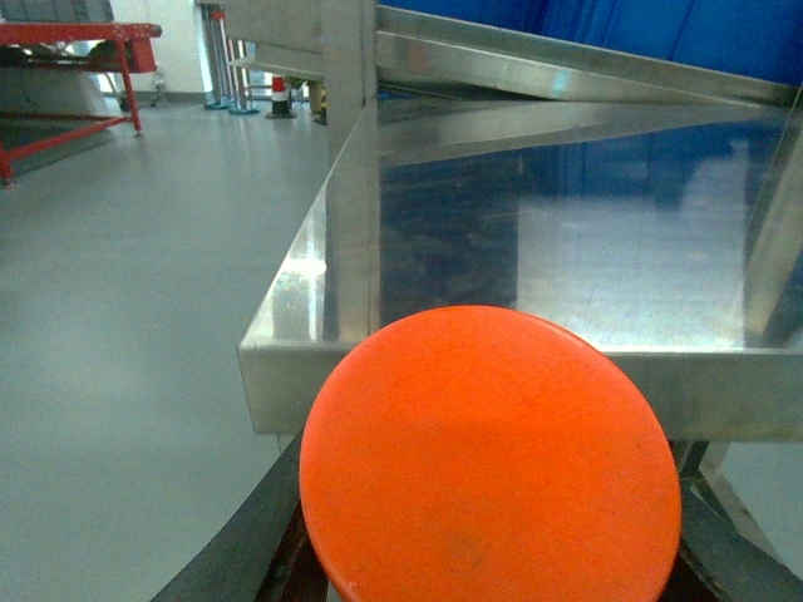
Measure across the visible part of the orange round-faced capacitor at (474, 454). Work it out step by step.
Actual size ≈ 4.8 cm
Edge pixels: (300, 454), (671, 454)
Apparent size = 671 − 300 = 371 px
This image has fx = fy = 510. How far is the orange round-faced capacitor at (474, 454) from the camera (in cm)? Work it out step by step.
Distance = focal length × actual size / apparent size = 510 × 4.8 / 371 = 6.6 cm
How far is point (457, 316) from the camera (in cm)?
7.0
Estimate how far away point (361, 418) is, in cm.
6.5
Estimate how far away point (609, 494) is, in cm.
6.2
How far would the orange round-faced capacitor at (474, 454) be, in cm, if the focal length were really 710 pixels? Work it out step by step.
Distance = focal length × actual size / apparent size = 710 × 4.8 / 371 = 9.2 cm
